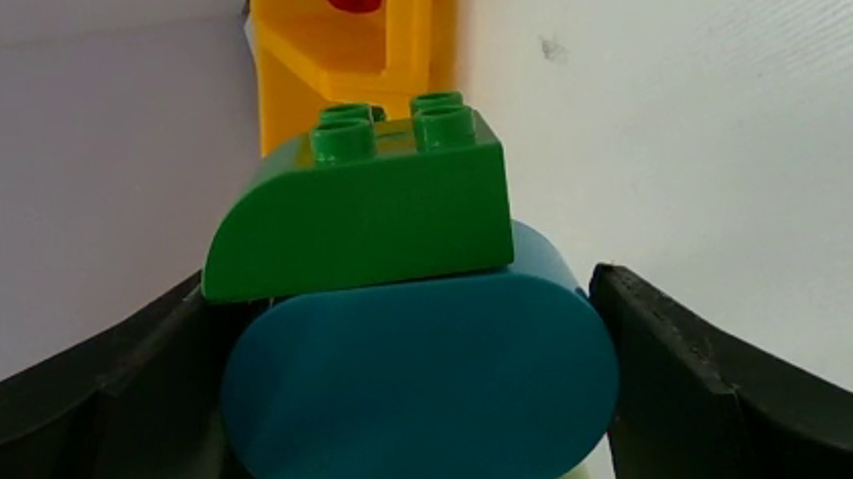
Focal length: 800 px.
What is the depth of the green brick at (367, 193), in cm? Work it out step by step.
Actual size ≈ 4.1 cm
Edges: (230, 211), (504, 177)
Size in the image = √((504 - 230)² + (211 - 177)²) = 276 px
Depth = focal length · actual size / size in the image = 800 · 4.1 / 276 = 11.9 cm
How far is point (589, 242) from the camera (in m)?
0.444
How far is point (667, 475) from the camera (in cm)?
10.1
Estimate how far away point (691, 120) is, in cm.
36.0
